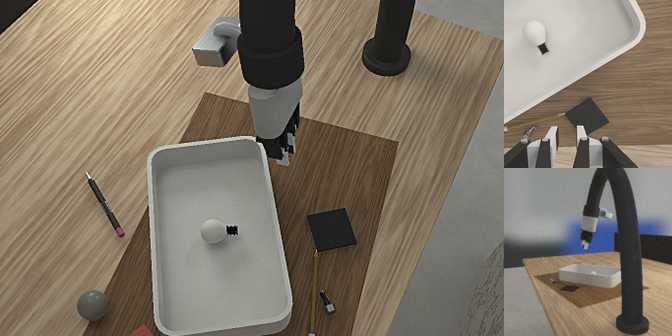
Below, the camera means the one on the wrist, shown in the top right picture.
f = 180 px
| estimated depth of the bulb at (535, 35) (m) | 0.27 |
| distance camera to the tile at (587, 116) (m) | 0.34 |
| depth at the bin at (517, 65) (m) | 0.32 |
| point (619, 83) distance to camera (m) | 0.32 |
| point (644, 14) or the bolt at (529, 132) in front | point (644, 14) |
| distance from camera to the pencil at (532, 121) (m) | 0.35 |
